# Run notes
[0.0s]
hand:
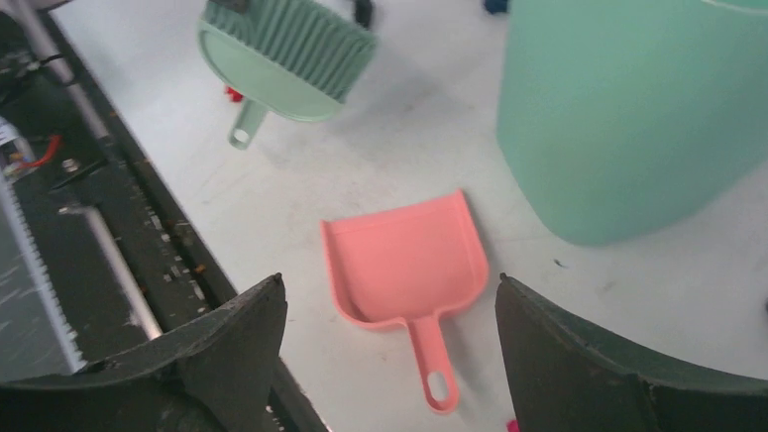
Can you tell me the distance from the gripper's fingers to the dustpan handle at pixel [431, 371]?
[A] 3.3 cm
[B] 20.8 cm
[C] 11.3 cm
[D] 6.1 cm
B
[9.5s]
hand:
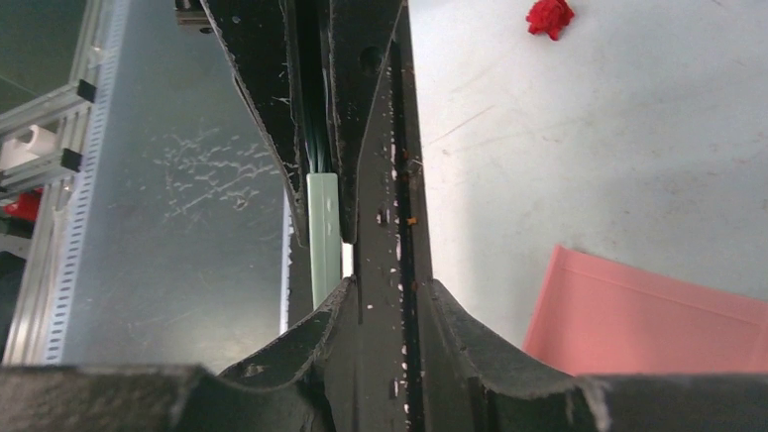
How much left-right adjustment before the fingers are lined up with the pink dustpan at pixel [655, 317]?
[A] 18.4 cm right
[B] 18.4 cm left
A
